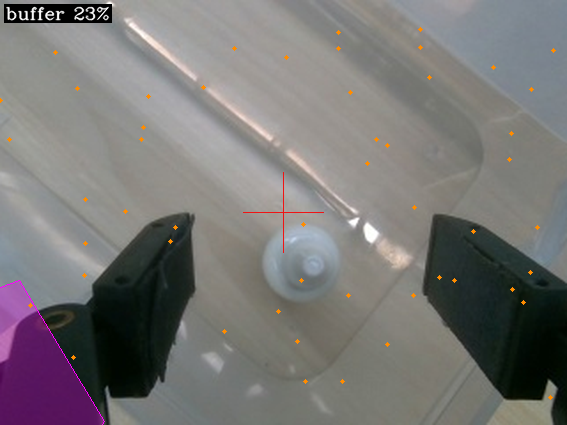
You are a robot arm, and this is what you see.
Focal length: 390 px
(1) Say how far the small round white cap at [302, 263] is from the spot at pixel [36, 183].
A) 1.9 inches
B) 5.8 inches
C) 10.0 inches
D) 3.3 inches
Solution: B
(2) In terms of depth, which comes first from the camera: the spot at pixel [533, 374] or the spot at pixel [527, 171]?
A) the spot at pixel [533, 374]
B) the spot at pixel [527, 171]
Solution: A
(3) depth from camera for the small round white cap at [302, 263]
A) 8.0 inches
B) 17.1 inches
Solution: A
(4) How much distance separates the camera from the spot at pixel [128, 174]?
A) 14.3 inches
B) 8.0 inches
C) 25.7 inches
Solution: B
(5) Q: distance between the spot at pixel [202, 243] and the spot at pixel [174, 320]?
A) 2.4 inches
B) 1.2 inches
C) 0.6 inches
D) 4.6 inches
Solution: D
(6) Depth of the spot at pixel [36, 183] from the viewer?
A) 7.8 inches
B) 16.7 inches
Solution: A
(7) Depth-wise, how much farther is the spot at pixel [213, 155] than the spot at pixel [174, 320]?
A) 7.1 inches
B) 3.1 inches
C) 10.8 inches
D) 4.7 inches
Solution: D
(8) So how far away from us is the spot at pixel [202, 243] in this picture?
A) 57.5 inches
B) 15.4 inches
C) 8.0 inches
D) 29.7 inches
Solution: C
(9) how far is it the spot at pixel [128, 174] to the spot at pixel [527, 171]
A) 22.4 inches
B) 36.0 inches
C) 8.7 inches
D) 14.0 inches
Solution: C
